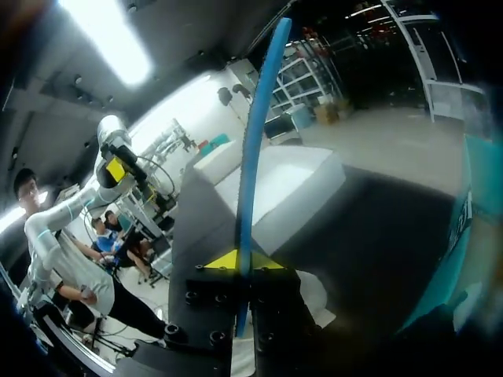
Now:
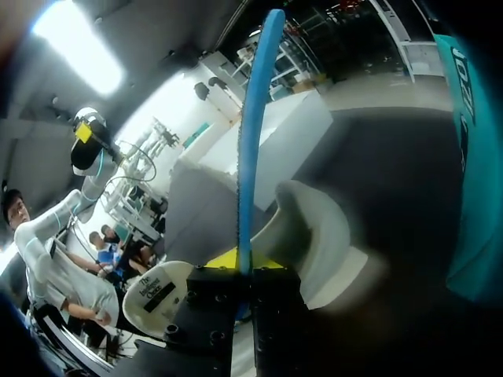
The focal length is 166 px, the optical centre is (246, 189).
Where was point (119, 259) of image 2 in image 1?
[118, 249]
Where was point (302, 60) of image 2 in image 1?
[327, 83]
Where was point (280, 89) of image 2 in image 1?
[301, 108]
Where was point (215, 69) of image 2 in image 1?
[241, 76]
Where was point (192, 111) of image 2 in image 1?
[212, 116]
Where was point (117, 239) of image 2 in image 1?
[118, 227]
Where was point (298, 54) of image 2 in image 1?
[324, 76]
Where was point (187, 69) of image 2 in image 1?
[213, 72]
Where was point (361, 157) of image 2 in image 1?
[359, 228]
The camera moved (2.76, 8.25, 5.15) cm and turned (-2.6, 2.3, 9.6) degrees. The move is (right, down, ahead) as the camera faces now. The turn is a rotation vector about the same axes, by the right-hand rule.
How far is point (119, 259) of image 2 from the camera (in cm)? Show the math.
In image 1: (118, 249)
Lens distortion: too large to triangulate
Estimated depth ≈ 143.1 cm
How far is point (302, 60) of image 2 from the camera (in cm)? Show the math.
In image 1: (327, 83)
Lens distortion: too large to triangulate
Estimated depth ≈ 229.0 cm
